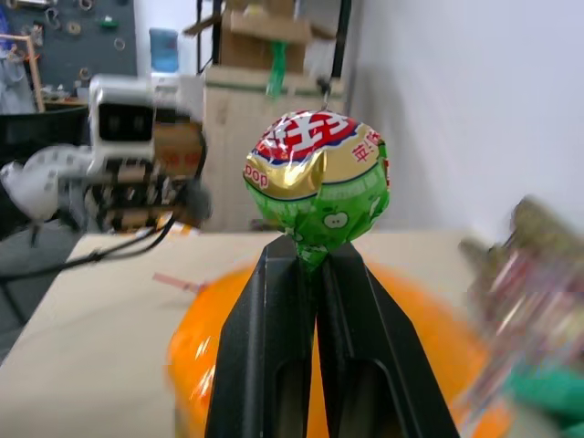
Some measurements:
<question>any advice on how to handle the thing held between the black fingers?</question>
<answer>Keep a gentle but firm grip on the stick so it doesn't slip or snap.</answer>
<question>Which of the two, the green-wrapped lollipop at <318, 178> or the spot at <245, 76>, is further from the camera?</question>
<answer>The spot at <245, 76>.</answer>
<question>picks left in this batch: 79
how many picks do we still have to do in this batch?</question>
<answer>There are 79 picks left in this batch.</answer>
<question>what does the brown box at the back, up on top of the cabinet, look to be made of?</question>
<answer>It looks like cardboard.</answer>
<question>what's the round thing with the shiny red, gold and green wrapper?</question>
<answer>a wrapped lollipop</answer>
